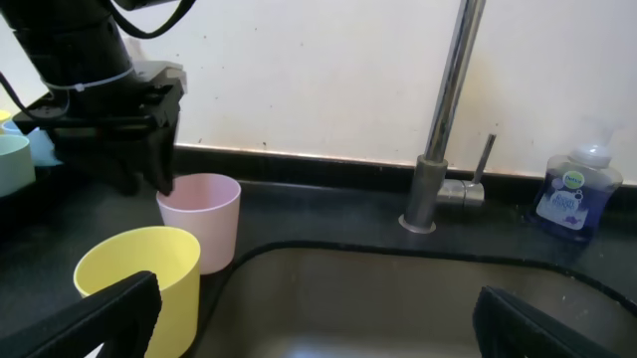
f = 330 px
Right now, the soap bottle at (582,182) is 17.6 in from the gripper tips.
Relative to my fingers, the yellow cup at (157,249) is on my left.
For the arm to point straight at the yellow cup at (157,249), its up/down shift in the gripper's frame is 3.8 in down.
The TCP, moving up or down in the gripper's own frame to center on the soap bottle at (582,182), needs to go 4.6 in down.
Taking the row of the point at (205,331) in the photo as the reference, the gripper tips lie above it.
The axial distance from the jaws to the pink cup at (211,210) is 6.5 in.
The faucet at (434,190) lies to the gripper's right.
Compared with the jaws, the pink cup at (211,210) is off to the left.
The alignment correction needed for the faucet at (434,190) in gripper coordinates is 5.5 in right and 4.9 in down.
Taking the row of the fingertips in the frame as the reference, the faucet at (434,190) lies above it.
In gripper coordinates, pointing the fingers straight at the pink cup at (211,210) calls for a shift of 3.8 in left and 3.3 in down.
